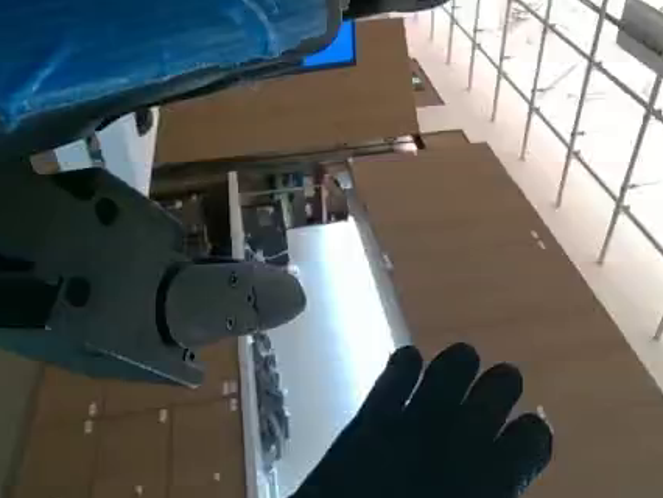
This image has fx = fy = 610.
What's the camera's distance to pixel (603, 469), in cm? Return JSON. -> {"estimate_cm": 206}
How far is pixel (568, 22) from where the picture was taken, in cm? Return JSON. -> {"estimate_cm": 360}
Which is the far one, pixel (271, 358) or pixel (491, 181)? Return JSON. -> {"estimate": "pixel (491, 181)"}
what is distance between pixel (491, 181) and pixel (271, 358)
In cm, please. Return JSON. -> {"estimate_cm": 152}
